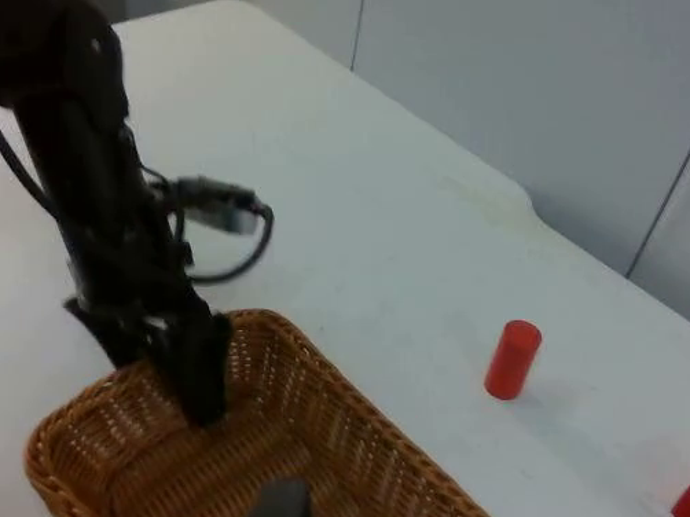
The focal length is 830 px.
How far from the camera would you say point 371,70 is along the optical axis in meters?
0.995

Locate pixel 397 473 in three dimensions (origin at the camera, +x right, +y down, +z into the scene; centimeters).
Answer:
(3.3, 13.6, 52.2)

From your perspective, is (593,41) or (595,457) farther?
(593,41)

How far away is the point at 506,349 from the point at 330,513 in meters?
0.182

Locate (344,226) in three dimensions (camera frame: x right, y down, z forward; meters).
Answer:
(-0.001, -0.031, 0.792)

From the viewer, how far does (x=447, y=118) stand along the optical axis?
0.934 meters

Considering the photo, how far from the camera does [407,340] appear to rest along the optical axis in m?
0.687

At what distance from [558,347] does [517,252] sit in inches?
4.91

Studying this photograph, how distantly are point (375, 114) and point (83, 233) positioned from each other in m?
0.534

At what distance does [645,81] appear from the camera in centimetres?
74.2

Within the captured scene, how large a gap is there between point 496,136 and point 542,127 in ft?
0.197

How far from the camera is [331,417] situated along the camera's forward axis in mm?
557

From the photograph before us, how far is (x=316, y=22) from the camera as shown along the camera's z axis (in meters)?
1.037

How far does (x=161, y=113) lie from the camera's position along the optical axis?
0.890 m

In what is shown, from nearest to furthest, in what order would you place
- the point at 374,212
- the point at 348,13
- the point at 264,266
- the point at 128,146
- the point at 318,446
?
the point at 128,146 → the point at 318,446 → the point at 264,266 → the point at 374,212 → the point at 348,13

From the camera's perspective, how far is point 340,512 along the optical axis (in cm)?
54.4

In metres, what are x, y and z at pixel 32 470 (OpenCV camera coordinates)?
(-0.178, 0.121, 0.475)

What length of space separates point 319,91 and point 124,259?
1.755 feet

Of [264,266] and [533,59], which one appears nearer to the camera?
[264,266]

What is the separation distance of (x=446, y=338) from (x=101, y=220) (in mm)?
323

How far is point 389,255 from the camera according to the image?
769mm

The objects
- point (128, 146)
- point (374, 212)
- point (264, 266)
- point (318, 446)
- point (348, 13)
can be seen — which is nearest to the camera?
point (128, 146)

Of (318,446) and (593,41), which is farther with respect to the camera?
(593,41)
